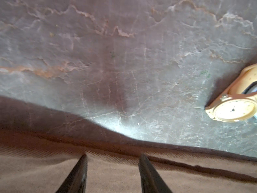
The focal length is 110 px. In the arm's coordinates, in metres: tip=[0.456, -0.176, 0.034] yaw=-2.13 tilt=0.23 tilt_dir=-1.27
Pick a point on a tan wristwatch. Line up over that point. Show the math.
Tan wristwatch: pixel (233, 110)
Spot straight below the gripper: (109, 144)
Offset right in the picture ~ 0.119 m
Offset up in the picture ~ 0.033 m
Picture right, in the arm's axes = (cos(yaw), sin(yaw)) = (cos(-2.13), sin(-2.13)) = (-0.531, -0.848)
Picture up, in the arm's axes = (-sin(yaw), cos(yaw)) = (0.848, -0.531)
Move = offset right * picture right + offset up * picture up = 0.119 * (-0.531, -0.848) + 0.033 * (0.848, -0.531) = (-0.035, -0.118) m
Target = tip + move = (0.456, -0.176) + (-0.035, -0.118) = (0.421, -0.294) m
Distance to move = sqrt((-0.035)**2 + (-0.118)**2) = 0.123 m
Lined up to begin with (within 0.02 m)? 0.123 >= 0.02, so no
